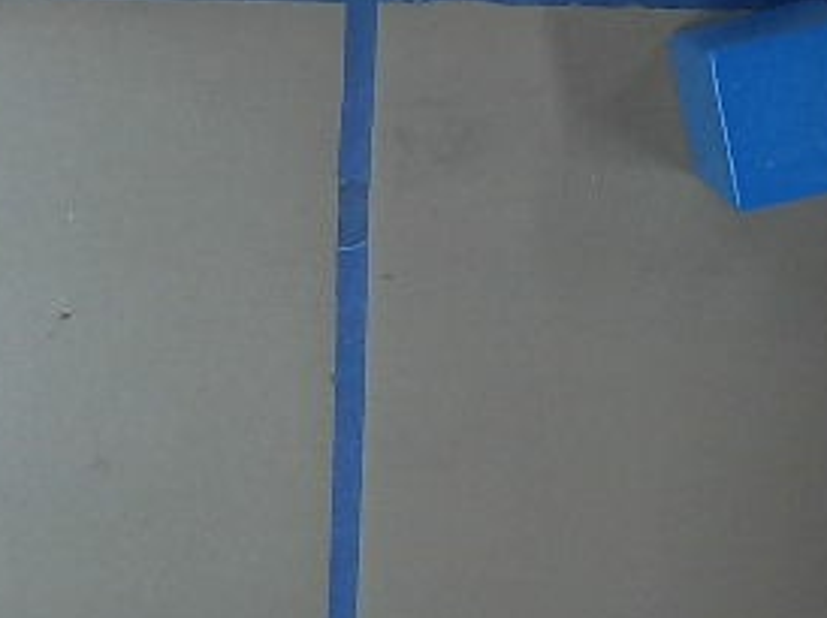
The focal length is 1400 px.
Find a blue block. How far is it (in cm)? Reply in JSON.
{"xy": [789, 110], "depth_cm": 39.9}
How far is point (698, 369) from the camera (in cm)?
46.9
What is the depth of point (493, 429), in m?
0.471
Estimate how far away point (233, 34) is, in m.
0.438
